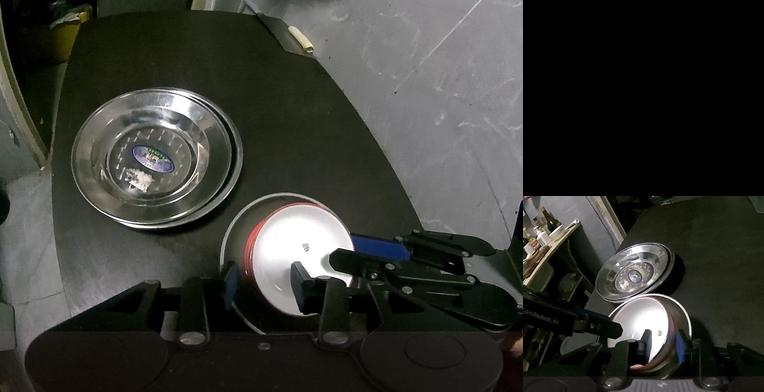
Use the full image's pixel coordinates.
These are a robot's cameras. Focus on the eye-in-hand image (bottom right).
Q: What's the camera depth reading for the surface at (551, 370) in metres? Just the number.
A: 0.06
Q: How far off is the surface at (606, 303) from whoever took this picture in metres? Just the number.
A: 0.35
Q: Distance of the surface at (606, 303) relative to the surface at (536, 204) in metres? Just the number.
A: 1.25
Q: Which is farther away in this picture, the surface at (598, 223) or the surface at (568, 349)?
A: surface at (598, 223)
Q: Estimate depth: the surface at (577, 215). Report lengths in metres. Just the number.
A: 1.01
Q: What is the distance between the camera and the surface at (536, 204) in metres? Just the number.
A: 0.98
